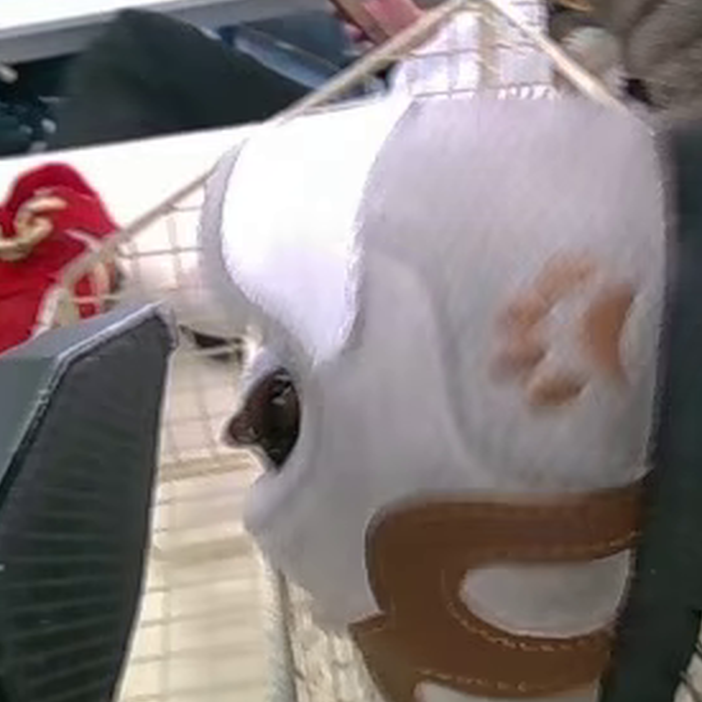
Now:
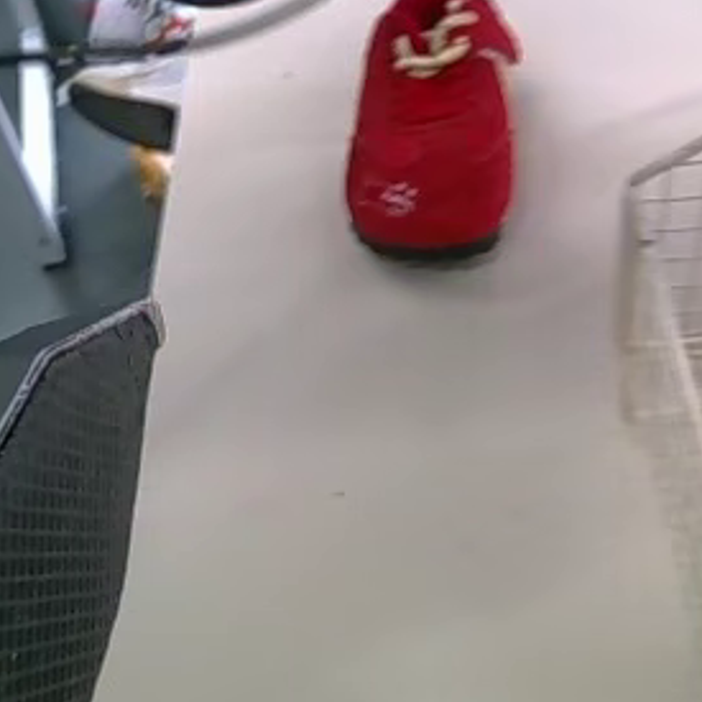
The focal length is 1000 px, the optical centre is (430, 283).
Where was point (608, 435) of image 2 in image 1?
hidden
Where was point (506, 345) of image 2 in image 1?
hidden
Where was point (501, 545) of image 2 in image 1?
out of view
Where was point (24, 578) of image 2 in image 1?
on the gripper
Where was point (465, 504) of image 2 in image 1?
out of view
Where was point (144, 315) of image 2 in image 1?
on the gripper
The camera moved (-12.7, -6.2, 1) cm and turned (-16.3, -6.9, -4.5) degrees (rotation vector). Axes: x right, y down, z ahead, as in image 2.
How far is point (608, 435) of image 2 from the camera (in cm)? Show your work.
Match in image 1: hidden, so can't triangulate
Depth by eye ~ 35.3 cm
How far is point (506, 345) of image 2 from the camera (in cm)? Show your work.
Match in image 1: hidden, so can't triangulate
Depth by eye ~ 38.5 cm
